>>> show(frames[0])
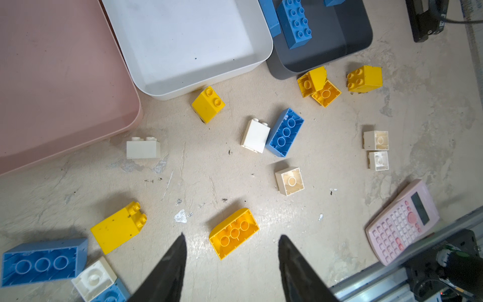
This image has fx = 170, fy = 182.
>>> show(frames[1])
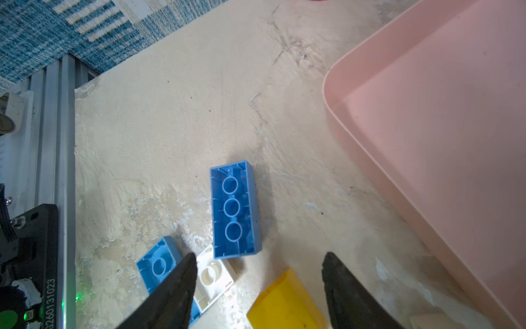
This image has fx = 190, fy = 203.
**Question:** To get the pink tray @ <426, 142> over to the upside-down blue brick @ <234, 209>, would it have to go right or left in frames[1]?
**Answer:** Left

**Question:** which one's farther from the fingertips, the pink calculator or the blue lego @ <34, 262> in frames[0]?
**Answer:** The pink calculator

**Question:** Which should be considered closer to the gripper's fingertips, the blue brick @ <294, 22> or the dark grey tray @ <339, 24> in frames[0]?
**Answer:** The blue brick

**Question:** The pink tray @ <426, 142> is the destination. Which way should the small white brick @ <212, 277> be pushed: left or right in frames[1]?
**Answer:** Right

